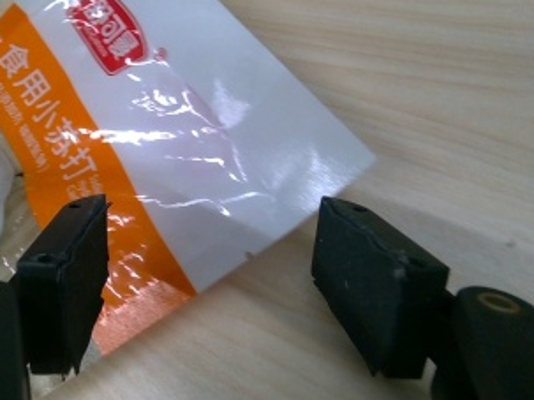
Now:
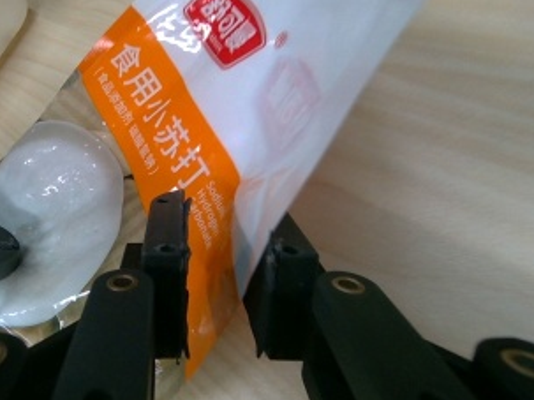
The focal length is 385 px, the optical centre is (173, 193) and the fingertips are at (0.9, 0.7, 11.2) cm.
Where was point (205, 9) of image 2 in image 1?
[88, 12]
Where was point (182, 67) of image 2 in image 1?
[69, 70]
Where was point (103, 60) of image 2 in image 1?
out of view
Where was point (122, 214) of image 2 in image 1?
[6, 207]
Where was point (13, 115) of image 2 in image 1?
out of view
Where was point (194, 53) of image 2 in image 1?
[80, 56]
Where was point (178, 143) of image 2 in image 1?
[69, 143]
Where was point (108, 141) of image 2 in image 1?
out of view
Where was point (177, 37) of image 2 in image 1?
[62, 39]
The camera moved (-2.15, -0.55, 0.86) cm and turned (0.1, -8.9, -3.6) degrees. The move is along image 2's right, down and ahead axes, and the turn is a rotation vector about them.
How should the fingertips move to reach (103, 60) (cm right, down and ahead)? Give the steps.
Same point in image 1: out of view, so can't triangulate
Estimated depth ≈ 16.4 cm
Right of the camera = (x - centre x) · depth / focal length = (103 - 173) · 16.4 / 385 = -3.0 cm
Down from the camera = (y - centre y) · depth / focal length = (60 - 193) · 16.4 / 385 = -5.7 cm
From the fingertips = (right, down, depth) - fingertips = (-3.0, -5.7, 16.4) - (0.9, 0.7, 11.2) = (-3.9, -6.4, 5.2) cm
Would closing now pinch that exact spot? no
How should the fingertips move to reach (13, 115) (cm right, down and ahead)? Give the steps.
Same point in image 1: out of view, so can't triangulate
Estimated depth ≈ 24.4 cm
Right of the camera ≈ -10.3 cm
Down from the camera ≈ -5.0 cm
From the fingertips = (right, down, depth) - fingertips = (-10.3, -5.0, 24.4) - (0.9, 0.7, 11.2) = (-11.2, -5.7, 13.2) cm
Would closing now pinch that exact spot? no
